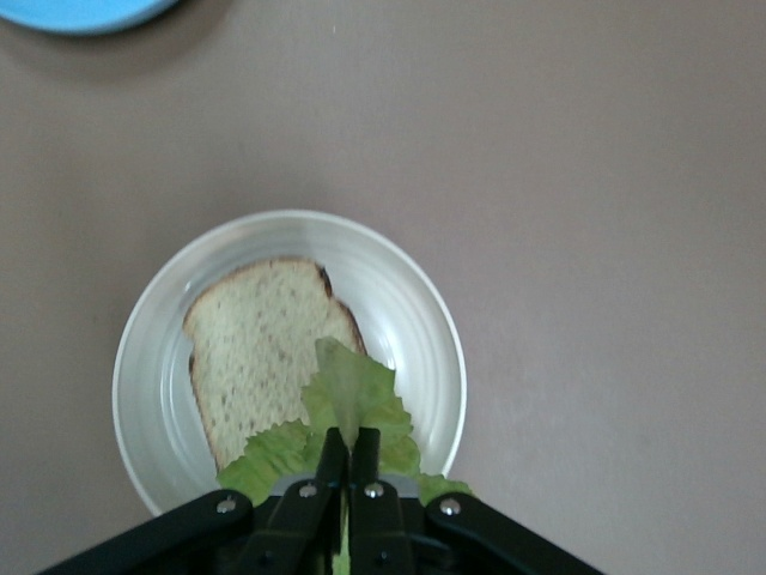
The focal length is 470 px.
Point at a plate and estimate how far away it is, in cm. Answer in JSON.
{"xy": [402, 316], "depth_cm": 27.1}
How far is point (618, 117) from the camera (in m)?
0.295
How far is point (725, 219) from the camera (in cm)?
28.6
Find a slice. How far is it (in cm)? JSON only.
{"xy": [254, 326], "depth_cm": 26.9}
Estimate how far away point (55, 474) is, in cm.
28.1
